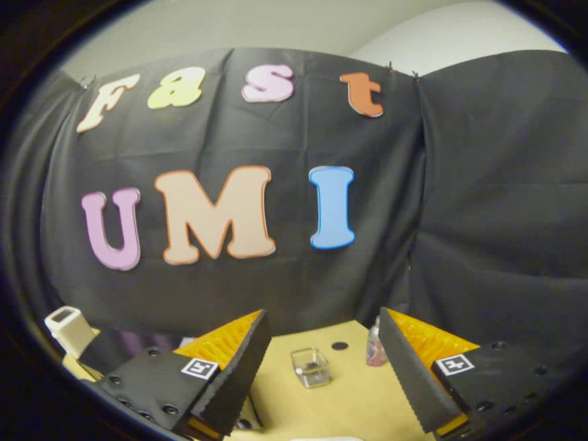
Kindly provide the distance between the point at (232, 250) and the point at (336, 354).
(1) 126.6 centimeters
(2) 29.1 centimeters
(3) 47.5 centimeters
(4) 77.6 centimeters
3
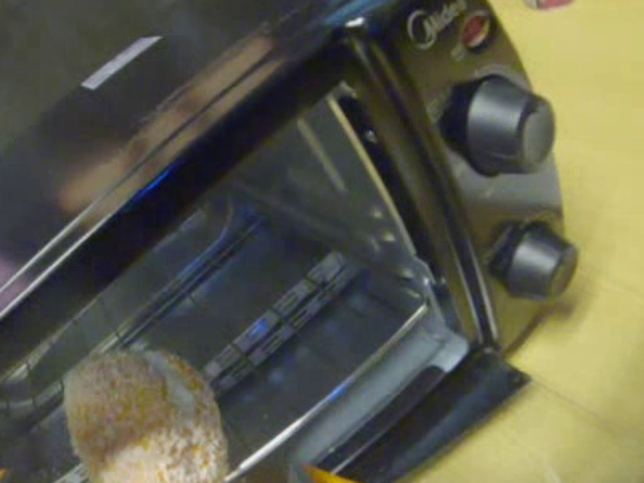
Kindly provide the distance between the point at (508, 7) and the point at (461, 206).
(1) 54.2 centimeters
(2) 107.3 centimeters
1
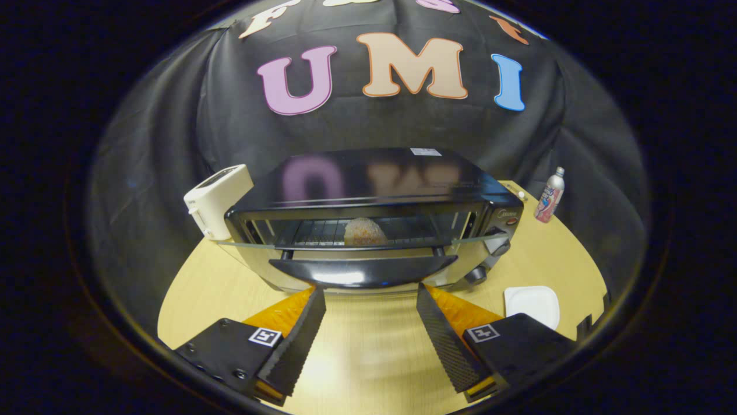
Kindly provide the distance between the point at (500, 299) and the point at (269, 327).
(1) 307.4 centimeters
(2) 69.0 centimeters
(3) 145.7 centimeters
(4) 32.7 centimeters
4
